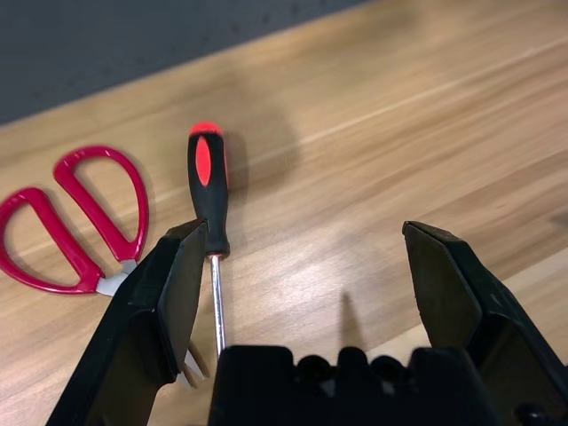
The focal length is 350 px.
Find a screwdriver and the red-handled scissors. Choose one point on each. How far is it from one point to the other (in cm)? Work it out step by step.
Screwdriver: pixel (208, 175), depth ≈ 21.0 cm
Red-handled scissors: pixel (127, 252), depth ≈ 21.2 cm
Difference in the image plane ≈ 6.8 cm
Depth difference = 21.2 - 21.0 = 0.2 cm
Total distance = √(difference in the image plane² + depth difference²) = √(6.8² + 0.2²) = 6.8 cm
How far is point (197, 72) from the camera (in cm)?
26.2
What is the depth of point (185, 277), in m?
0.100
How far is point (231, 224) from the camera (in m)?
0.222
